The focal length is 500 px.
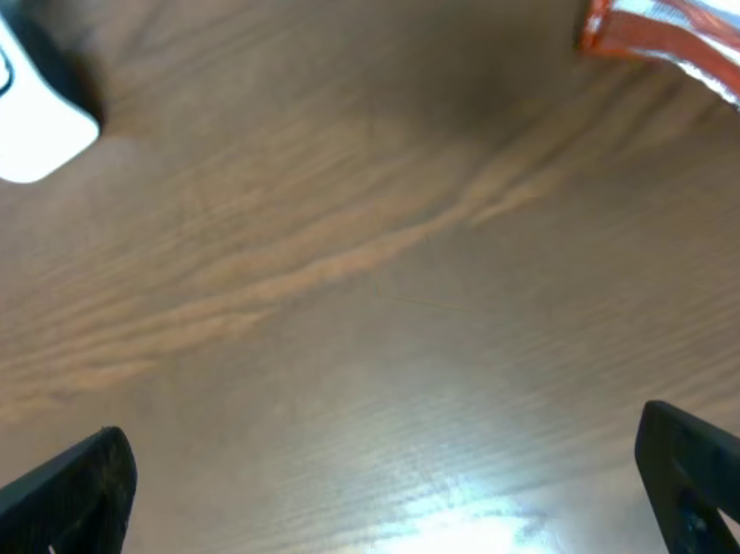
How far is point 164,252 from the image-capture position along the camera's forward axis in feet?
1.24

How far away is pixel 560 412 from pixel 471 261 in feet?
0.34

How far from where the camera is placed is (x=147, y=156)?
15.35 inches

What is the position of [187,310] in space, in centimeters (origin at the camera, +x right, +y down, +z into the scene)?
(-13.5, 2.5, 37.0)

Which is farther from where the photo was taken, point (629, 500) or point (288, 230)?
point (288, 230)

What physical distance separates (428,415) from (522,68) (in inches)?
9.05

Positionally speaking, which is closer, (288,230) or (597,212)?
(597,212)

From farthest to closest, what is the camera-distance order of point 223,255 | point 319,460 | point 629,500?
point 223,255, point 319,460, point 629,500

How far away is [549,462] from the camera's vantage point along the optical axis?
0.976ft

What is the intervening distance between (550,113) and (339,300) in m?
0.18

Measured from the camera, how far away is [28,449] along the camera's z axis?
0.40 meters

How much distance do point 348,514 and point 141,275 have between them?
23.2 cm

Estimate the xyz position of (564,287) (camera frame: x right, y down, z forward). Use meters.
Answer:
(0.118, 0.007, 0.303)

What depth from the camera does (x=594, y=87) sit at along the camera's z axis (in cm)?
30.7

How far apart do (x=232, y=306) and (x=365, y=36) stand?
213mm

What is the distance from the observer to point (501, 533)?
0.30 m

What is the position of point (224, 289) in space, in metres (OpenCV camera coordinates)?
(-0.105, 0.009, 0.363)

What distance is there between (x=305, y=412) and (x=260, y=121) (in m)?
0.21

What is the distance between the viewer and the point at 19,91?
345 millimetres

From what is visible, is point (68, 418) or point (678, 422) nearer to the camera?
point (678, 422)

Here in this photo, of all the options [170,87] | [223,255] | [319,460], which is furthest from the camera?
[170,87]

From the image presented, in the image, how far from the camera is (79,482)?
78mm

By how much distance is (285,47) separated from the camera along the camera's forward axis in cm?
36.6
